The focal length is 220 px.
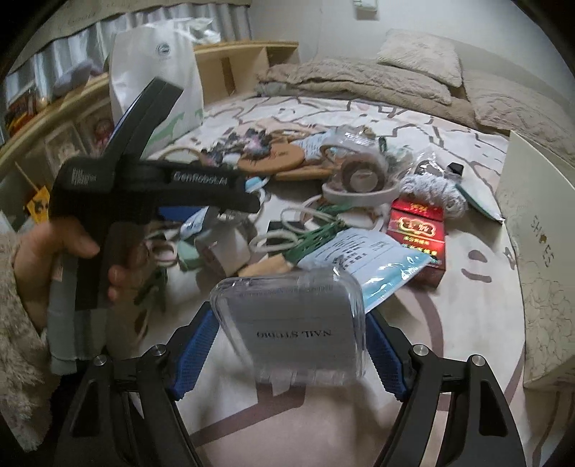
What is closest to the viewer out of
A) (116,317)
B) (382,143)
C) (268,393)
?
(268,393)

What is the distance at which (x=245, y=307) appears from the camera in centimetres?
9.6

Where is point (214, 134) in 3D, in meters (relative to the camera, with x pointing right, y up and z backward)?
(-0.195, 0.295, -0.500)

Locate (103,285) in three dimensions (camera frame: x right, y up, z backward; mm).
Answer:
(-118, -24, -102)

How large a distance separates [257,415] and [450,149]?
531mm

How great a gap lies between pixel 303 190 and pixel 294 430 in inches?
9.98

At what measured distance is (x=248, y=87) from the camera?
0.945 metres

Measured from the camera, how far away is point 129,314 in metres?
0.170

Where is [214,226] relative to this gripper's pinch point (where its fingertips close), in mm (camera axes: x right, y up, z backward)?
(-64, 54, -46)

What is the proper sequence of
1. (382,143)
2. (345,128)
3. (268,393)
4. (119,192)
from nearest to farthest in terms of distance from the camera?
(119,192)
(268,393)
(382,143)
(345,128)

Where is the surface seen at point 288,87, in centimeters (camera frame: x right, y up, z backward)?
(-0.4, 67.3, -75.9)

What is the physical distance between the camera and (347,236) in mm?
169

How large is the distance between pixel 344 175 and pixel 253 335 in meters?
0.177

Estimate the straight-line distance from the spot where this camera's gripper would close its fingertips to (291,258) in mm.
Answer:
56

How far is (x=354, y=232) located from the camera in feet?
0.559

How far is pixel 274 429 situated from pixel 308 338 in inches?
2.73

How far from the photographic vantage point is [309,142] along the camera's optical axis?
323 millimetres

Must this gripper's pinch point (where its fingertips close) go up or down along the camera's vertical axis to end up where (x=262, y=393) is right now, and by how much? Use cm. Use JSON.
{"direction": "down", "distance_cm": 5.5}

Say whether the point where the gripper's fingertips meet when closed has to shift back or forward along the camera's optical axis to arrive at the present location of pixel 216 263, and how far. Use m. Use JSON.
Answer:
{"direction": "forward", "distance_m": 0.044}

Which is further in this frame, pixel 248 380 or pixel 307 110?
pixel 307 110

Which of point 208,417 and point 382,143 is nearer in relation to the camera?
point 208,417

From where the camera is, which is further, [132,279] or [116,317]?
[116,317]

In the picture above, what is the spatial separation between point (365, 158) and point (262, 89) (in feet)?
3.006

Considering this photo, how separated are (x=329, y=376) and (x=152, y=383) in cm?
8.7

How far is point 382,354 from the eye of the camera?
79 mm

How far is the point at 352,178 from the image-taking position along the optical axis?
21.2 centimetres

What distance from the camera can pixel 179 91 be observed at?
4.55 inches
